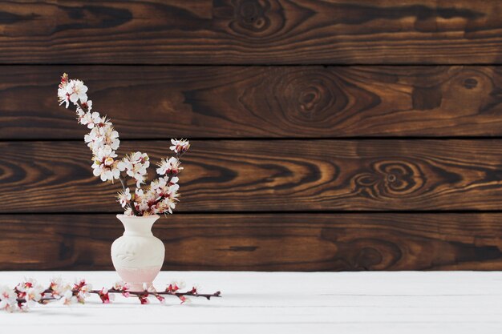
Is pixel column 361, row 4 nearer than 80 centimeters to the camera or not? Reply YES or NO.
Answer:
NO
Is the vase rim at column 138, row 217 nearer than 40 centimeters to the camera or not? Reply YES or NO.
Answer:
NO
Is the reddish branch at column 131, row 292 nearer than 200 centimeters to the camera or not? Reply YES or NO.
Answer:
YES
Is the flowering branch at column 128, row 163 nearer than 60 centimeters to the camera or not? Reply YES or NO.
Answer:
NO
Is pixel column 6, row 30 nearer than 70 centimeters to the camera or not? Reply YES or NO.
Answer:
NO
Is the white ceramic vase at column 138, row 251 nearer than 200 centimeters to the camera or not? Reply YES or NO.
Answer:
YES
